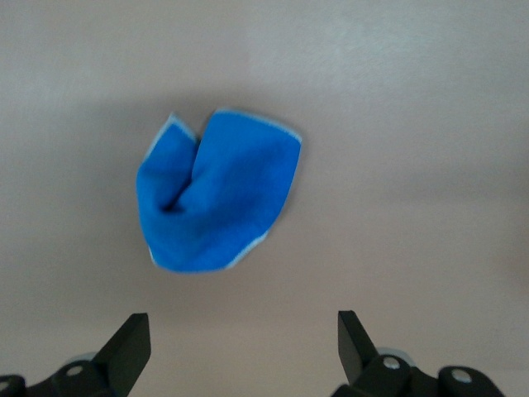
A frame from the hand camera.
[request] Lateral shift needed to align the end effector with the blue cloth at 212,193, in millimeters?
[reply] left 35 mm
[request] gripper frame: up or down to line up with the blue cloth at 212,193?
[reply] up
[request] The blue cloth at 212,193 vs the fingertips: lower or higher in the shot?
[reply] higher
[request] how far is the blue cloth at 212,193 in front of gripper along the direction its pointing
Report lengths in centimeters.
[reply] 12.0 cm
